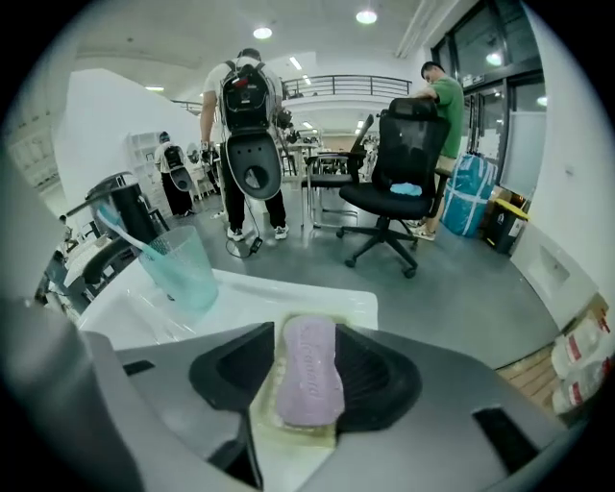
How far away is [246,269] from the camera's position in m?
0.965

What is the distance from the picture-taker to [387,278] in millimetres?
832

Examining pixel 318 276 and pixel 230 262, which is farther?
pixel 230 262

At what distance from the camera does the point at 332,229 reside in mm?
1357

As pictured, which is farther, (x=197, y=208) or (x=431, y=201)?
(x=197, y=208)

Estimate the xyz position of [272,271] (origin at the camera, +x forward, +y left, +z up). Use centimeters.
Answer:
(94.1, 23.4, -13.8)

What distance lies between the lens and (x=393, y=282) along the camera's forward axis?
79.9cm

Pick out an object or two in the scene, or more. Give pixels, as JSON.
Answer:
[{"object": "yellowish translucent soap dish", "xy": [286, 435]}]

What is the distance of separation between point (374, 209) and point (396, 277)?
468 millimetres

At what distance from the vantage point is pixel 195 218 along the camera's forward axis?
1.919 meters

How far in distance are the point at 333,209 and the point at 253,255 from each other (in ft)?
3.553

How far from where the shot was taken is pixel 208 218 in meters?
1.847

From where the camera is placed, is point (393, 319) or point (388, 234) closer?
point (393, 319)

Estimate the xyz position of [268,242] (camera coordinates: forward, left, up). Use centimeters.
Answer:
(122.7, 33.9, 6.9)

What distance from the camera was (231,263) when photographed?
1.024 m

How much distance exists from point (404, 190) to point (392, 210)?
287 millimetres

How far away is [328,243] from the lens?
1.164 m

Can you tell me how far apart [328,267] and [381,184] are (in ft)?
2.326
